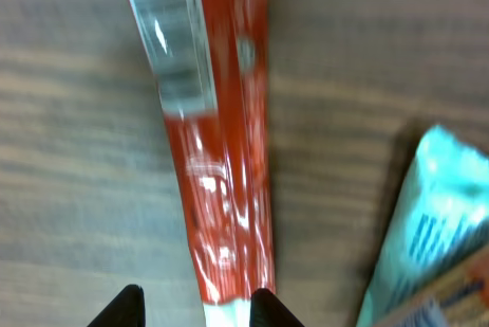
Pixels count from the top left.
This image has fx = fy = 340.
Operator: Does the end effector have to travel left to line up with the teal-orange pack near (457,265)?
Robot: No.
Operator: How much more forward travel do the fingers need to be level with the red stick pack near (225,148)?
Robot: Approximately 2.4 centimetres.
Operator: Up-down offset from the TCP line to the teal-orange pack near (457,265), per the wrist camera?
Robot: Up: 1.0 centimetres.
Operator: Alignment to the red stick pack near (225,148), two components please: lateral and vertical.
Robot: Right: 0.7 centimetres, up: 3.7 centimetres.
